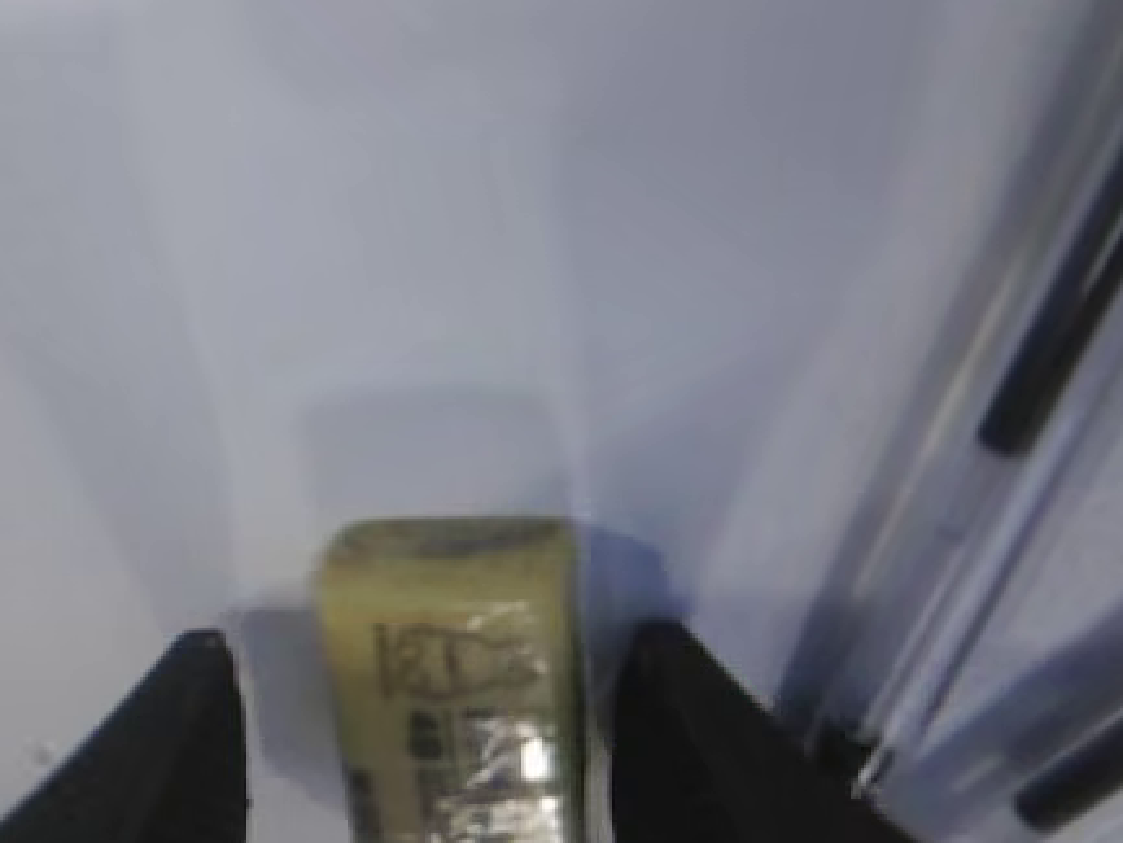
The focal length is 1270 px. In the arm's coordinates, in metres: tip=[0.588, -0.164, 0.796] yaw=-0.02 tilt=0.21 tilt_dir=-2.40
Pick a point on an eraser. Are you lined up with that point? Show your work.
Eraser: at (457, 709)
Spot straight below the gripper: (423, 664)
Gap right in the image ≈ 0.004 m
Gap up in the image ≈ 0.004 m
Image right, in the arm's axes = (cos(yaw), sin(yaw)) = (cos(-0.02), sin(-0.02)) = (1.000, -0.020)
Image up, in the arm's axes = (-sin(yaw), cos(yaw)) = (0.020, 1.000)
Move = gap right × image right + gap up × image up = 0.004 × (1.000, -0.020) + 0.004 × (0.020, 1.000) = (0.004, 0.004) m
Goal = tip + move = (0.588, -0.164) + (0.004, 0.004) = (0.592, -0.160) m
Distance to move = √(0.004² + 0.004²) = 0.006 m
Lined up (within 0.02 m)? 0.006 < 0.02, so yes
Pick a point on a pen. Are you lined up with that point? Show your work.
Pen: at (1080, 343)
Spot straight below the gripper: (423, 664)
Gap right in the image ≈ 0.050 m
Gap up in the image ≈ 0.037 m
Image right, in the arm's axes = (cos(yaw), sin(yaw)) = (cos(-0.02), sin(-0.02)) = (1.000, -0.020)
Image up, in the arm's axes = (-sin(yaw), cos(yaw)) = (0.020, 1.000)
Move = gap right × image right + gap up × image up = 0.050 × (1.000, -0.020) + 0.037 × (0.020, 1.000) = (0.051, 0.036) m
Goal = tip + move = (0.588, -0.164) + (0.051, 0.036) = (0.639, -0.128) m
Distance to move = √(0.051² + 0.036²) = 0.062 m
Lined up (within 0.02 m)? 0.062 ≥ 0.02, so no
